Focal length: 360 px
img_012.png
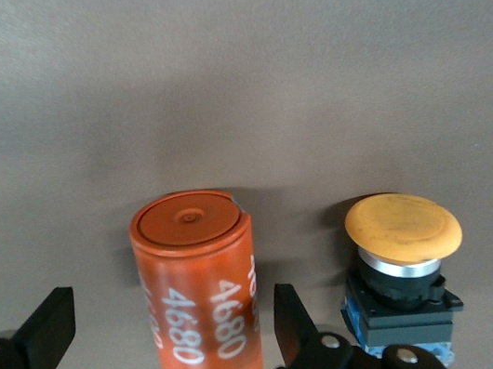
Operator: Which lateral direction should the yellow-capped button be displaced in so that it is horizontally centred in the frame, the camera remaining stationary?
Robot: left
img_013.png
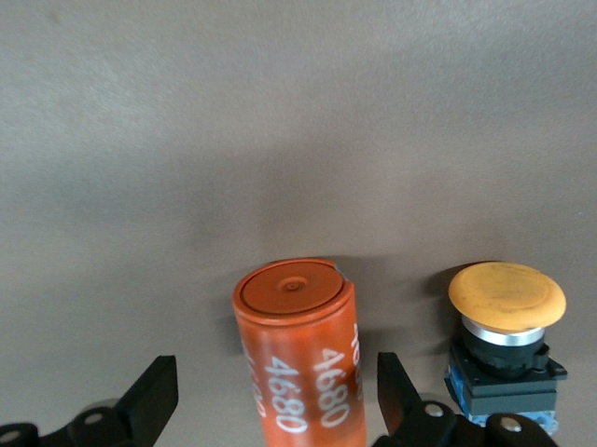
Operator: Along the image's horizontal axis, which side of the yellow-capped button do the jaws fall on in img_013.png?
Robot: left
